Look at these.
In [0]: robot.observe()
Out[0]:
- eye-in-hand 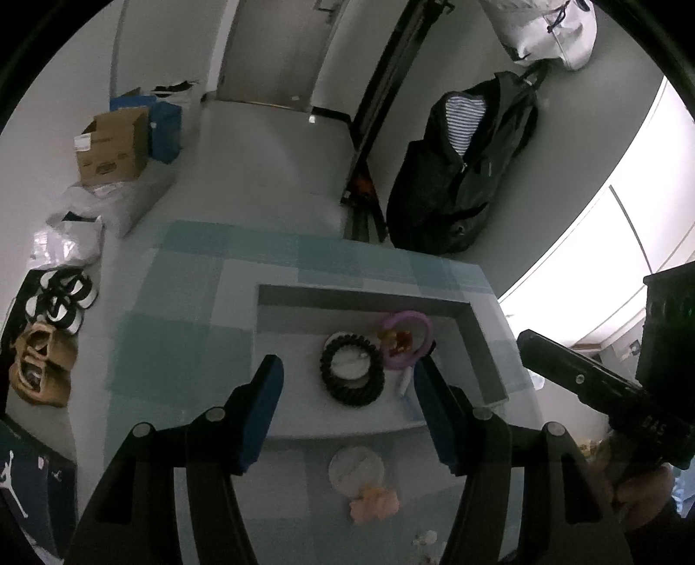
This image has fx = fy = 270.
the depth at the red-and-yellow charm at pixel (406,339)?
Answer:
22.7 cm
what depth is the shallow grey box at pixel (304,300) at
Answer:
18.4 cm
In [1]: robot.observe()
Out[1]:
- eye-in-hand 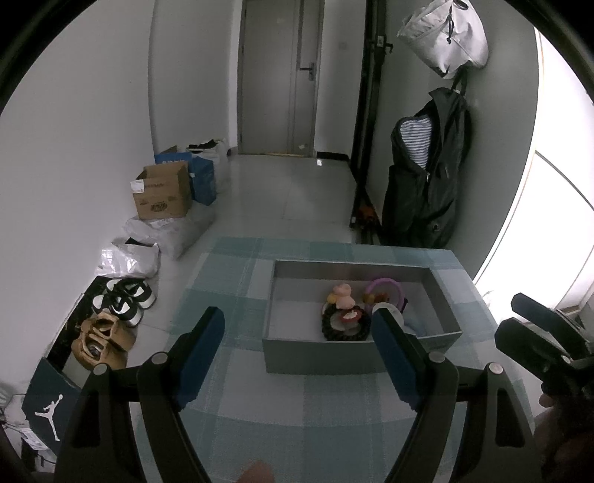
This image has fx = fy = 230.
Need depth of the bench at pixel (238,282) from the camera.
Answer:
28.5 cm
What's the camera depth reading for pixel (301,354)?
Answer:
16.6 cm
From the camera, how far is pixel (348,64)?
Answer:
163.7 cm
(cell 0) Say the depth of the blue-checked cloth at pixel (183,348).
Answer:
17.4 cm
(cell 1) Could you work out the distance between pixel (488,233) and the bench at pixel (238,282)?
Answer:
50.3 cm
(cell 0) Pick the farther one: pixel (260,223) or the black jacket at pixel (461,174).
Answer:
pixel (260,223)
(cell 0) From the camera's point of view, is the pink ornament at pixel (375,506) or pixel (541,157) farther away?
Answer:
pixel (541,157)
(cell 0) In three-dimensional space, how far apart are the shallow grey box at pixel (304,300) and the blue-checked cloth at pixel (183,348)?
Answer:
10.2 cm
